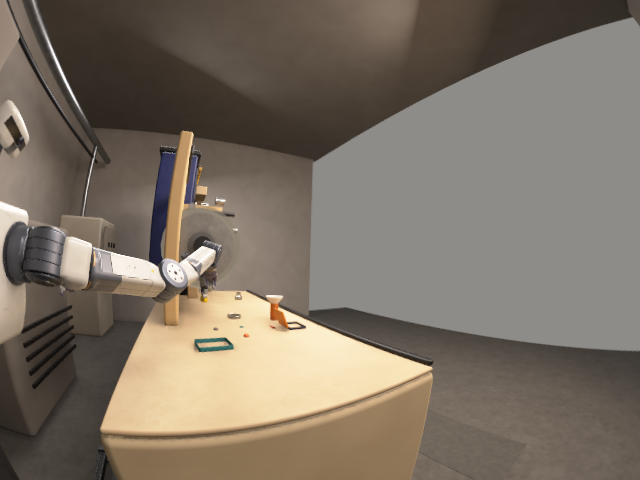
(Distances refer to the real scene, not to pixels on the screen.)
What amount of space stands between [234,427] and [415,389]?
58.1cm

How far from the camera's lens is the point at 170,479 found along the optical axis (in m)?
0.33

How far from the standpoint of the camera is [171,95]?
3.02 metres

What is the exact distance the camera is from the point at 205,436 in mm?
409

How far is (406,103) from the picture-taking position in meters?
3.37

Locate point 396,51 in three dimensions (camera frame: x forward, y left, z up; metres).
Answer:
(2.326, -0.874, 2.154)

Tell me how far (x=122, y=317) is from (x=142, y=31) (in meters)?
4.46

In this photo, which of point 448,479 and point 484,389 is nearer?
point 448,479

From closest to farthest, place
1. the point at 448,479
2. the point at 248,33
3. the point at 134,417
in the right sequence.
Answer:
the point at 134,417 < the point at 448,479 < the point at 248,33

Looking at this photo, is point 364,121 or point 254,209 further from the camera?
point 254,209

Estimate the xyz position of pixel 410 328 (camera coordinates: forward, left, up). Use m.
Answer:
(4.507, -1.713, -1.675)

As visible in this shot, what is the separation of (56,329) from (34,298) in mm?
457

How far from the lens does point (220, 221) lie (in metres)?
1.54

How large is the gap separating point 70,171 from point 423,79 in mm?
5877

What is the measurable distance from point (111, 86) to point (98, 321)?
133.26 inches

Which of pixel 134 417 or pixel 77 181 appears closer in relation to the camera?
pixel 134 417

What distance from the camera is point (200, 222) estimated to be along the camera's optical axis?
1477 millimetres

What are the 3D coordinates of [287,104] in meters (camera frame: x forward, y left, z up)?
(3.582, 0.498, 2.077)

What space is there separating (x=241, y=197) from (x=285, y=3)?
373.0 centimetres

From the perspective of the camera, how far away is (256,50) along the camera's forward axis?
2.38m

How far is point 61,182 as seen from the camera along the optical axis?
8.860ft

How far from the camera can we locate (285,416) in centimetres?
51.2

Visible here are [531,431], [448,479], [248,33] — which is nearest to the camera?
[448,479]
